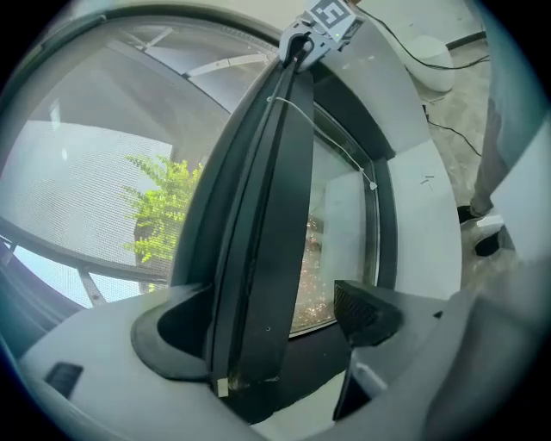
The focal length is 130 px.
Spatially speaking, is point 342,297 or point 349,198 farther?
point 349,198

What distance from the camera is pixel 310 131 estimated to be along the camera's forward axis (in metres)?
0.20

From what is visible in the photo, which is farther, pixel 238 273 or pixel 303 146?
pixel 303 146

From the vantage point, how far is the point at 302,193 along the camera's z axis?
0.532ft

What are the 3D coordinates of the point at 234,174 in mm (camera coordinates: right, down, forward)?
(-40, -43, 117)

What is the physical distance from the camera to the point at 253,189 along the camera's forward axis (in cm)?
11.8

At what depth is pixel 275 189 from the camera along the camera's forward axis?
0.14m

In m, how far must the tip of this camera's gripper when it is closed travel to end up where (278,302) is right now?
0.04

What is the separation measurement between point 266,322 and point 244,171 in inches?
5.99

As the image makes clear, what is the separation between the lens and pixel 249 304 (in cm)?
10.4

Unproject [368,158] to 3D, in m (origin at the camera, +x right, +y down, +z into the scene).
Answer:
(0.486, -0.331, 0.574)

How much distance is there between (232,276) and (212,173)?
3.74 inches

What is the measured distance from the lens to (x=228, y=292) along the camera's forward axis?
9.4cm

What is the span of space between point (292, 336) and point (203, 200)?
0.30 m

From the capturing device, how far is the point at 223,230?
10.5 cm

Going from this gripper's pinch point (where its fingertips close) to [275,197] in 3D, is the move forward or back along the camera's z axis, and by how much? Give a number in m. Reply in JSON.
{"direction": "forward", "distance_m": 0.025}

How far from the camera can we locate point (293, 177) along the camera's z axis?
155mm

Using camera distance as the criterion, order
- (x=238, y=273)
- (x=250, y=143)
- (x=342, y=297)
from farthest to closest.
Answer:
1. (x=250, y=143)
2. (x=238, y=273)
3. (x=342, y=297)

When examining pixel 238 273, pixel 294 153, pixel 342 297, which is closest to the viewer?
pixel 342 297

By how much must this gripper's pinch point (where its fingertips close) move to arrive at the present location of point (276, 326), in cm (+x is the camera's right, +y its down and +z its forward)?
(-0.8, 6.1, 0.8)

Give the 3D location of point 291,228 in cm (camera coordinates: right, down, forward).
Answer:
(1.6, 1.0, 14.4)

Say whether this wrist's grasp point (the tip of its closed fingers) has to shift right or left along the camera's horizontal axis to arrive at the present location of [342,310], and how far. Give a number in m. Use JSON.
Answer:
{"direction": "right", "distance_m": 0.031}

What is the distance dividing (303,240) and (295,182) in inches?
2.85

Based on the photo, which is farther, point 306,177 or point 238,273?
point 306,177

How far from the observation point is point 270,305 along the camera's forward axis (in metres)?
0.12

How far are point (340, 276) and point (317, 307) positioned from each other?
13.1 centimetres

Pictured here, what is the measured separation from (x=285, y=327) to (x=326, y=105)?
2.157 ft
